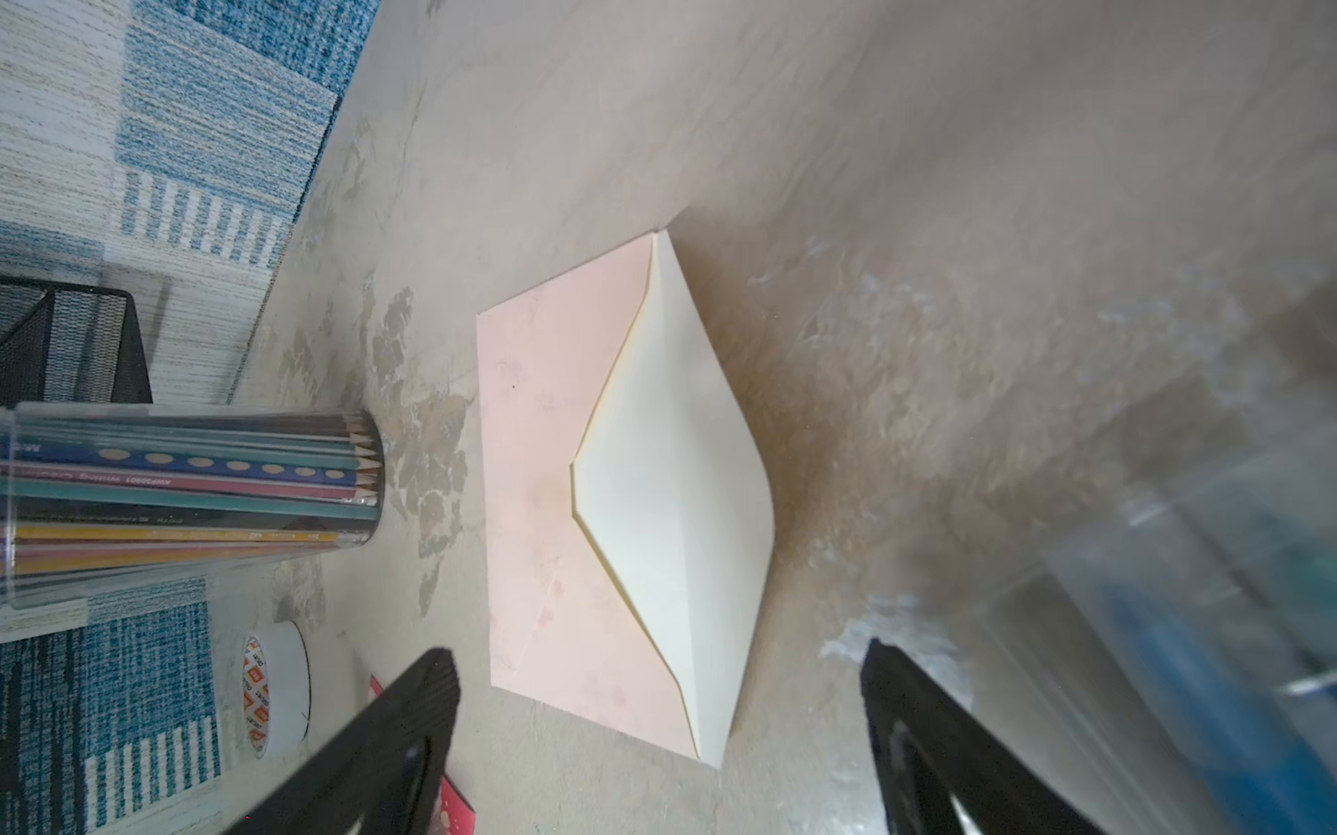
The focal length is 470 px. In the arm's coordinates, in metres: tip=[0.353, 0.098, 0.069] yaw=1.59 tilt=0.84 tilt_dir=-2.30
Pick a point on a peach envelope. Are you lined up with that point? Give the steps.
Peach envelope: pixel (624, 476)
Going straight down, the gripper lands at: (770, 610)
Offset right in the picture ≈ -0.054 m
Offset up in the picture ≈ 0.033 m
Picture right, in the arm's axes = (cos(yaw), sin(yaw)) = (cos(1.59), sin(1.59)) = (-0.019, 1.000)
Picture up, in the arm's axes = (-sin(yaw), cos(yaw)) = (-1.000, -0.019)
Move = offset right × picture right + offset up × picture up = -0.054 × (-0.019, 1.000) + 0.033 × (-1.000, -0.019) = (-0.032, -0.055) m
New position = tip + move = (0.353, 0.098) + (-0.032, -0.055) = (0.321, 0.043) m
Distance to move = √((-0.032)² + (-0.055)²) = 0.064 m
Lined up (within 0.02 m)? 0.064 ≥ 0.02, so no
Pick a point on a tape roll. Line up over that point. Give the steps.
Tape roll: pixel (276, 676)
Going straight down, the gripper lands at: (770, 610)
Offset right in the picture ≈ -0.390 m
Offset up in the picture ≈ -0.119 m
Picture right, in the arm's axes = (cos(yaw), sin(yaw)) = (cos(1.59), sin(1.59)) = (-0.019, 1.000)
Picture up, in the arm's axes = (-sin(yaw), cos(yaw)) = (-1.000, -0.019)
Move = offset right × picture right + offset up × picture up = -0.390 × (-0.019, 1.000) + (-0.119) × (-1.000, -0.019) = (0.126, -0.388) m
New position = tip + move = (0.353, 0.098) + (0.126, -0.388) = (0.479, -0.290) m
Distance to move = √(0.126² + (-0.388)²) = 0.408 m
Lined up already (within 0.02 m)? 0.408 ≥ 0.02, so no
